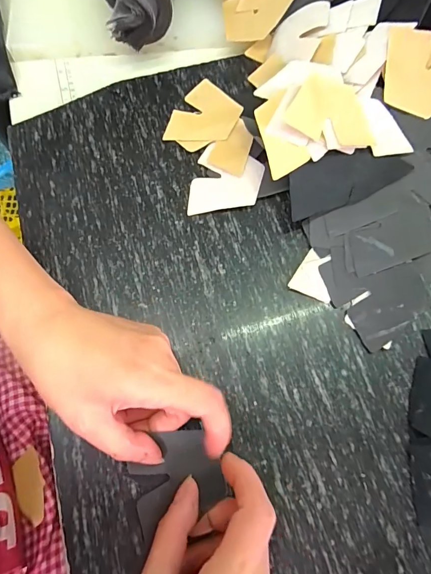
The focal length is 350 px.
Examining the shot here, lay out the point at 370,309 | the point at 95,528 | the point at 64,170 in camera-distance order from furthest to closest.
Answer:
1. the point at 64,170
2. the point at 370,309
3. the point at 95,528

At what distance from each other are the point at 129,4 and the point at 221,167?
0.622 ft

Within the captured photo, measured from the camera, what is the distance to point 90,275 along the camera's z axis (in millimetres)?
279

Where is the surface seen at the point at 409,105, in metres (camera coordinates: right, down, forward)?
(0.168, -0.159, 0.307)

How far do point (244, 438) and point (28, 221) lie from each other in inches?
9.51

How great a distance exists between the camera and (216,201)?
0.979 feet

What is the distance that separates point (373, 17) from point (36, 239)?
0.36 meters

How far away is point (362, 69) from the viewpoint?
30.7 cm

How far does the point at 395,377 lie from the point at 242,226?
0.528ft

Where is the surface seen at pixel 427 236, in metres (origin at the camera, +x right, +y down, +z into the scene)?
(0.166, -0.041, 0.284)

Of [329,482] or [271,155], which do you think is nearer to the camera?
[329,482]

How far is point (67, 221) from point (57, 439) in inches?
6.56

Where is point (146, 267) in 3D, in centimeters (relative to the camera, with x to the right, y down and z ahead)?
(-5.6, -1.7, 28.3)

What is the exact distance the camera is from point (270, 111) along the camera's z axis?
11.05 inches

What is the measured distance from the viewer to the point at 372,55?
0.999 ft

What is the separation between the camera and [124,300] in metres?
0.27

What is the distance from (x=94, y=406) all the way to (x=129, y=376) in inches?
1.17

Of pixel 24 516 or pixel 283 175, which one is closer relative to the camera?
pixel 283 175

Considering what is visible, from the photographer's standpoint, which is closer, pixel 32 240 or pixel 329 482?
pixel 329 482

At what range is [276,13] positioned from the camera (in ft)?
1.12

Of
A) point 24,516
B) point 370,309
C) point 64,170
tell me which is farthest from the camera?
point 24,516

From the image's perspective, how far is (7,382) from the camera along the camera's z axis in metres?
0.35

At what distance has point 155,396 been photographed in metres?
0.19
